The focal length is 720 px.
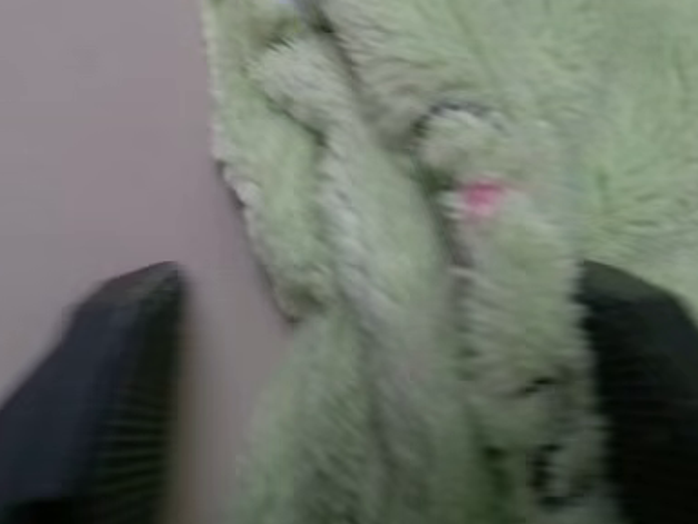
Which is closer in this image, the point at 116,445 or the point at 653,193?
the point at 116,445

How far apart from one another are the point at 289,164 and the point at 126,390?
0.041 m

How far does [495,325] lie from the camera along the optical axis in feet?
0.274

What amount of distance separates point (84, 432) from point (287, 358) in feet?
0.123

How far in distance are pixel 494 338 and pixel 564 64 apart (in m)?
0.046

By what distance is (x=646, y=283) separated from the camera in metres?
0.087

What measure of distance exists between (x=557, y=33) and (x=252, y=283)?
0.189 ft

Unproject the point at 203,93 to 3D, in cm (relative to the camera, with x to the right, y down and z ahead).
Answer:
(-2.4, -2.8, 11.7)

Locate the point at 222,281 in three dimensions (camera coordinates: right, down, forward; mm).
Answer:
(-19, 3, 105)

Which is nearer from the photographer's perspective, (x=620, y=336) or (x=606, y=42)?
(x=620, y=336)

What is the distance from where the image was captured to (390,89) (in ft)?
0.288

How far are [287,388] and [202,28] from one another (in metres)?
0.065

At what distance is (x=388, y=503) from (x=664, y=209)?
0.204ft

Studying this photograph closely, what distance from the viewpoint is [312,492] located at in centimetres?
8.4

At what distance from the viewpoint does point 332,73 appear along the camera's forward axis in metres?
0.095

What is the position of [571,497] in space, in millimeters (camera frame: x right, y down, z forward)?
(24, 26, 81)

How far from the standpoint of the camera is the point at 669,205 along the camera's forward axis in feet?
0.362

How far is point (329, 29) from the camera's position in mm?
97

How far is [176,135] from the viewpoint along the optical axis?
4.41 inches

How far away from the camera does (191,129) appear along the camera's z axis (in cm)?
11.4

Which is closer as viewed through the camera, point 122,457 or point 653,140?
point 122,457
